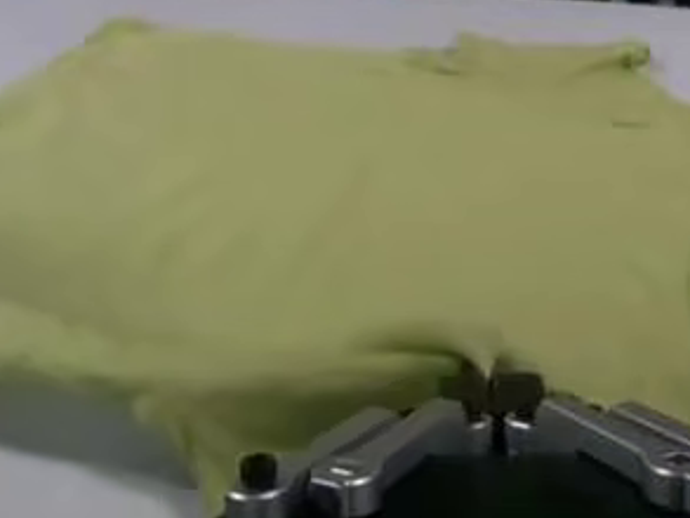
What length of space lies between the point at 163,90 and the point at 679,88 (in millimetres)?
379

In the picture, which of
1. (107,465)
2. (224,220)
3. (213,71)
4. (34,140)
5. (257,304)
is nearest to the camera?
(107,465)

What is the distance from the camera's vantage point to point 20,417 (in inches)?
14.14

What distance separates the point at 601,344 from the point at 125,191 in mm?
294

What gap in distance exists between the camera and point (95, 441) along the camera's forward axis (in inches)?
13.57

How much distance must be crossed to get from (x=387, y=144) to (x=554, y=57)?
175mm

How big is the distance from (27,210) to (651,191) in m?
0.364

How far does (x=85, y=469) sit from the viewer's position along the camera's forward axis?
13.11 inches

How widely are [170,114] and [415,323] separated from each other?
0.286 m

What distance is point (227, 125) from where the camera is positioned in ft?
1.795

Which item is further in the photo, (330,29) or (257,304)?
(330,29)

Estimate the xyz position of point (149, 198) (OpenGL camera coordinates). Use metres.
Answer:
(-0.112, 0.036, -0.481)

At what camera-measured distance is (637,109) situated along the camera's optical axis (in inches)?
20.43

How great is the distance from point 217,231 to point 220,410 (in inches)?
6.29

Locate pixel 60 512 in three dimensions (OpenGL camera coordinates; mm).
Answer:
(-105, -95, -320)

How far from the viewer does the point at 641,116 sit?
20.06 inches

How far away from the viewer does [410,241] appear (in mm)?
427

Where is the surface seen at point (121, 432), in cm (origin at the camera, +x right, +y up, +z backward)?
(-9.0, -7.1, -34.6)

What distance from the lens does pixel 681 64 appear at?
22.37 inches

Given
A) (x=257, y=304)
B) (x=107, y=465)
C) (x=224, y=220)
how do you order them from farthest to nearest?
(x=224, y=220), (x=257, y=304), (x=107, y=465)

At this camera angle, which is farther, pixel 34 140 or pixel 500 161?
pixel 34 140

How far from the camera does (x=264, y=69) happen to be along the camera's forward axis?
611mm

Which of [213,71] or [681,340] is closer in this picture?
[681,340]
